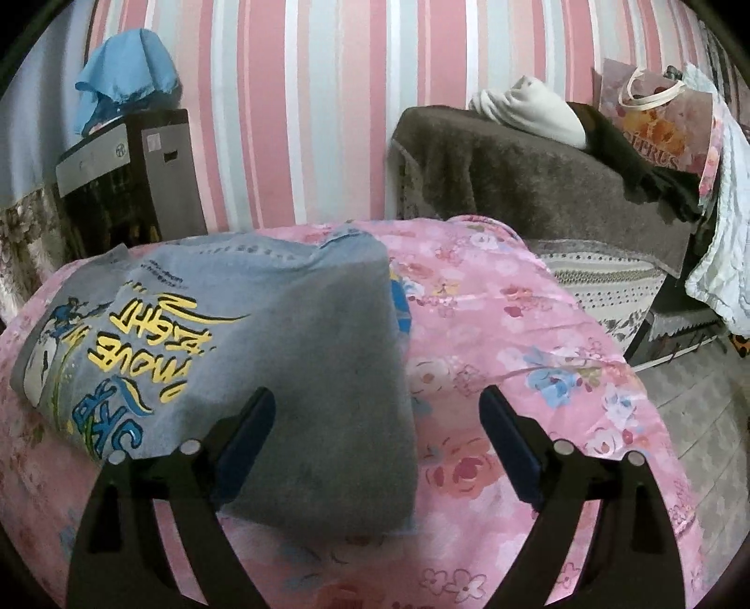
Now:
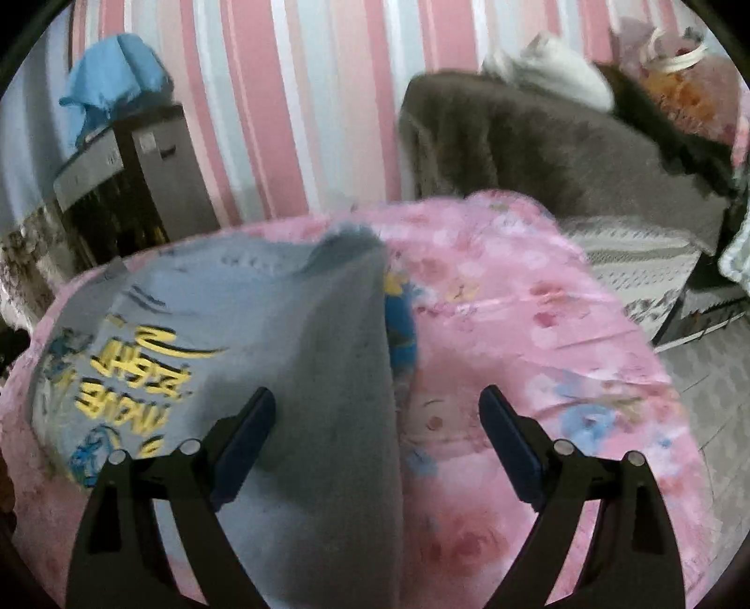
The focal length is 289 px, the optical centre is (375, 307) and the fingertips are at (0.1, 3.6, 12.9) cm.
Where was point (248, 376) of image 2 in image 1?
[264, 343]
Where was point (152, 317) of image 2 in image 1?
[170, 289]
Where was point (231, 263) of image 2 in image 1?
[247, 251]
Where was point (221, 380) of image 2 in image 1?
[239, 343]
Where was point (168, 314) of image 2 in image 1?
[185, 288]
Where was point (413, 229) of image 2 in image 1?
[401, 241]
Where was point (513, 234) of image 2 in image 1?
[487, 249]
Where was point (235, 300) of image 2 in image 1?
[251, 282]
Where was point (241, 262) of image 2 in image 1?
[257, 251]
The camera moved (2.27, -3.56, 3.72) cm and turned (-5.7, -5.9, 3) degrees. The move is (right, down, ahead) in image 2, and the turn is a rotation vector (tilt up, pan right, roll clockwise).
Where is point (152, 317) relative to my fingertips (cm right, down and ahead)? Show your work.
In image 1: (170, 289)
Lens distortion: too large to triangulate
Depth by eye: about 17.4 cm
Right of the camera: about -17.2 cm
Down from the camera: about 0.8 cm
Offset = (right, down, depth) - fingertips = (-17.2, 0.8, 17.4) - (0.1, 3.6, 12.9) = (-17.3, -2.8, 4.5) cm
Would closing now pinch that exact spot? no
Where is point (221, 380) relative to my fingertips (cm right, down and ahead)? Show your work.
In image 1: (239, 343)
Lens distortion: too large to triangulate
Depth by eye: about 14.6 cm
Right of the camera: about -8.9 cm
Down from the camera: about 4.2 cm
Offset = (right, down, depth) - fingertips = (-8.9, 4.2, 14.6) - (0.1, 3.6, 12.9) = (-9.0, 0.6, 1.7) cm
Would closing now pinch that exact spot? no
